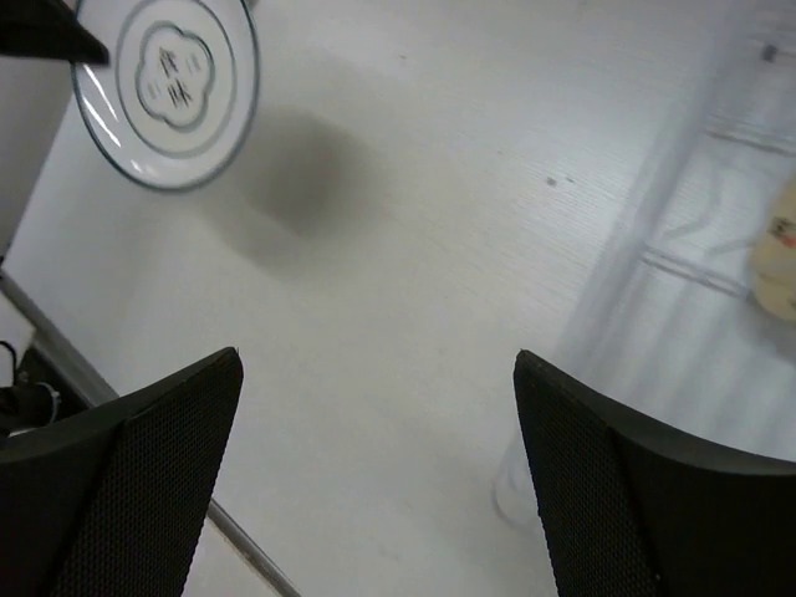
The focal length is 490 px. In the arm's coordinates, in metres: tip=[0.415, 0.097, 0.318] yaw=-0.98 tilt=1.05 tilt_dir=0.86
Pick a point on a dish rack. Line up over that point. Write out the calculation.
Dish rack: pixel (667, 335)
Where the gripper would land: (533, 359)
Gap right in the picture ≈ 0.105 m
Gap up in the picture ≈ 0.021 m
Picture right, in the arm's axes = (cos(yaw), sin(yaw)) = (cos(-0.98), sin(-0.98)) = (0.557, -0.830)
Picture up, in the arm's axes = (-sin(yaw), cos(yaw)) = (0.830, 0.557)
Move = gap right × picture right + gap up × picture up = 0.105 × (0.557, -0.830) + 0.021 × (0.830, 0.557) = (0.076, -0.075) m
New position = tip + move = (0.415, 0.097) + (0.076, -0.075) = (0.491, 0.022) m
Length of the move = √(0.076² + (-0.075)²) = 0.107 m
Lined up before moving (within 0.02 m)? 0.107 ≥ 0.02, so no
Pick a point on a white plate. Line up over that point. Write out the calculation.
White plate: pixel (167, 112)
Where the gripper would land: (533, 359)
Gap right in the picture ≈ -0.250 m
Gap up in the picture ≈ 0.191 m
Picture right, in the arm's axes = (cos(yaw), sin(yaw)) = (cos(-0.98), sin(-0.98)) = (0.557, -0.830)
Picture up, in the arm's axes = (-sin(yaw), cos(yaw)) = (0.830, 0.557)
Move = gap right × picture right + gap up × picture up = -0.250 × (0.557, -0.830) + 0.191 × (0.830, 0.557) = (0.019, 0.314) m
New position = tip + move = (0.415, 0.097) + (0.019, 0.314) = (0.434, 0.411) m
Length of the move = √(0.019² + 0.314²) = 0.315 m
Lined up before moving (within 0.02 m)? 0.315 ≥ 0.02, so no
